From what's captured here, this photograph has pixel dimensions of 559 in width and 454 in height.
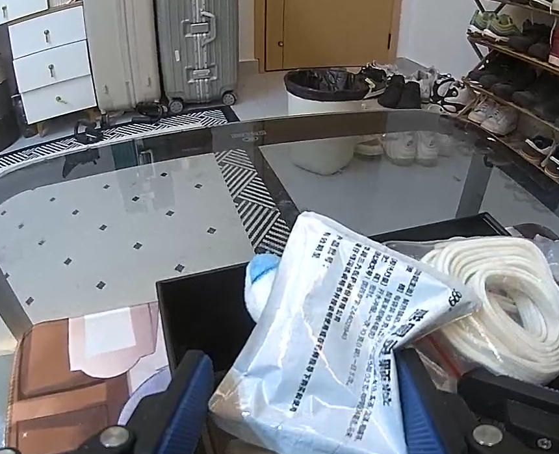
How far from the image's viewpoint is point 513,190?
38.8 centimetres

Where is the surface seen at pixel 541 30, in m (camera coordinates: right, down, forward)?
(1.026, -0.818, 1.207)

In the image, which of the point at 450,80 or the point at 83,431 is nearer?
the point at 83,431

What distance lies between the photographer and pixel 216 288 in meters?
0.177

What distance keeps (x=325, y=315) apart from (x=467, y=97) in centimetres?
195.2

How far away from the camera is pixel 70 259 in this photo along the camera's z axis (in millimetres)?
287

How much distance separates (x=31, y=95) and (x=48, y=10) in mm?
393

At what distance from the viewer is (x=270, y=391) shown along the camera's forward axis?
11.3 cm

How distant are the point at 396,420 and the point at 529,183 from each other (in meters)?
0.417

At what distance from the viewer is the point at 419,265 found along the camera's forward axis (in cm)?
12.4

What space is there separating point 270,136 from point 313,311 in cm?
38.3

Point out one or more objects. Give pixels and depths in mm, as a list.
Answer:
- printed pouch (338,342): 116 mm

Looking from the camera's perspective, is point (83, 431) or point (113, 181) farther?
point (113, 181)

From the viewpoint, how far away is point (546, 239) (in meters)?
0.306

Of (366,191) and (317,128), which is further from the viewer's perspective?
(317,128)

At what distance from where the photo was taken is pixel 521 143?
4.686 ft

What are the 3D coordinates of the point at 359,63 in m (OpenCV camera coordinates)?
(0.508, -1.072, 2.420)

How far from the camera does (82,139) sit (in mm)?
1534
